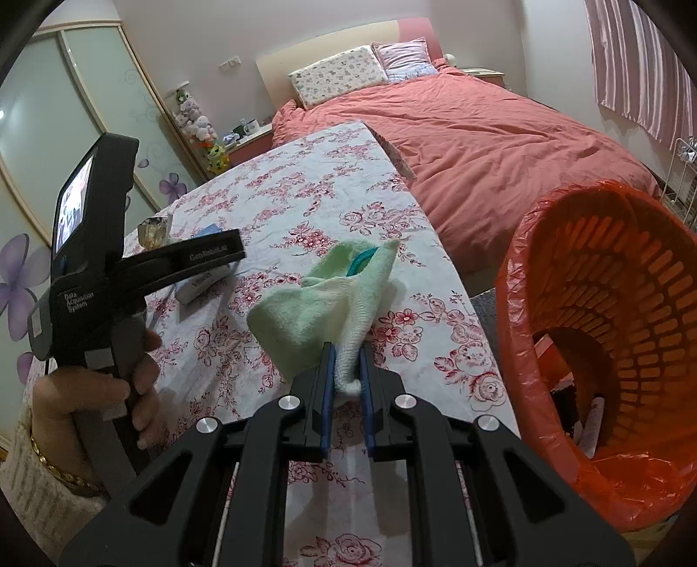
- point column 371, row 73 depth (inches): 60.5
- sensor-to-point column 518, row 170 distance (inches): 22.3
- point column 553, row 422 to point column 534, row 104 dist (inches): 59.7
- point column 534, row 104 distance to camera (inches): 34.6
- nearer of point column 442, row 275 and point column 334, row 184: point column 442, row 275
